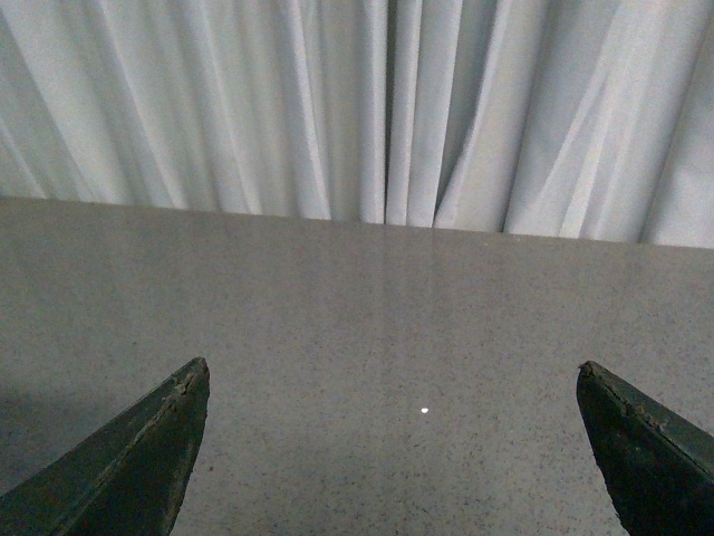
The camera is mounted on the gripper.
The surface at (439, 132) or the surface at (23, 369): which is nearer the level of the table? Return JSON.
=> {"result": "surface at (23, 369)"}
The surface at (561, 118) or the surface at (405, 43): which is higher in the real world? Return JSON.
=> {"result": "surface at (405, 43)"}
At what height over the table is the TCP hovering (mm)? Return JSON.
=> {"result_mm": 233}
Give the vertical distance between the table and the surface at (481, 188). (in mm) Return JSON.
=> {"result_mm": 64}
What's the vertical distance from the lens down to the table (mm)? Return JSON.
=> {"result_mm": 306}
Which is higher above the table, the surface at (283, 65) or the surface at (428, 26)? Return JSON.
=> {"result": "surface at (428, 26)"}
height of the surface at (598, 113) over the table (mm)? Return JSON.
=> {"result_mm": 183}
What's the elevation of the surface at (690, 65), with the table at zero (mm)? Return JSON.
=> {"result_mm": 228}
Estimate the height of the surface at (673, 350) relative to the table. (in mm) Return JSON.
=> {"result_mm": 0}
